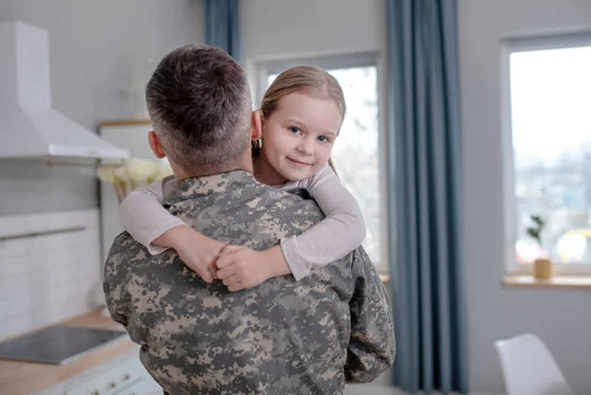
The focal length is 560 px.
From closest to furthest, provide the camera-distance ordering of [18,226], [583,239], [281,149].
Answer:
[281,149]
[18,226]
[583,239]

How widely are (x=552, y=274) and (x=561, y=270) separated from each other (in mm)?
145

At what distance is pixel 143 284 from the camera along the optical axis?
93cm

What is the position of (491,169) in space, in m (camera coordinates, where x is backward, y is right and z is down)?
(-3.59, 1.25, -0.18)

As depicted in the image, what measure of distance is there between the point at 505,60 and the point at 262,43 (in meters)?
1.68

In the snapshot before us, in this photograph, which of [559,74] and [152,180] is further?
[559,74]

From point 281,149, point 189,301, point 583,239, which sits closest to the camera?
point 189,301

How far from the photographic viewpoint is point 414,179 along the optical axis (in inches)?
142

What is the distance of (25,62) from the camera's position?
2.54 metres

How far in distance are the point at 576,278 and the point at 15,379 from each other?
318cm

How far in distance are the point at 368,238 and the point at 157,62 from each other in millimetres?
1895

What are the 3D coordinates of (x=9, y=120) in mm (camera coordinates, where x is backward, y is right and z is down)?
(-2405, -1235, -331)

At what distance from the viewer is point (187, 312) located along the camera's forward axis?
2.97 feet

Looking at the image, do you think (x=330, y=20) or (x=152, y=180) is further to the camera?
(x=330, y=20)

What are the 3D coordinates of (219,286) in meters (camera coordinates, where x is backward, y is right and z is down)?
(-0.91, -0.12, 0.14)

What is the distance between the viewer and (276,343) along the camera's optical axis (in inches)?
35.9

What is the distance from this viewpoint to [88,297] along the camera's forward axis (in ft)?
10.2

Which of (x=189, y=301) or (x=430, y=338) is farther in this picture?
(x=430, y=338)

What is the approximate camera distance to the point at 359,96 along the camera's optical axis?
13.1 feet

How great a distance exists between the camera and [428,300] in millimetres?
3593

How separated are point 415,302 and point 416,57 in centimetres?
157

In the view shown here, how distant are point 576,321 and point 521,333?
330mm

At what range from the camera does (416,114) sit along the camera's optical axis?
3619mm
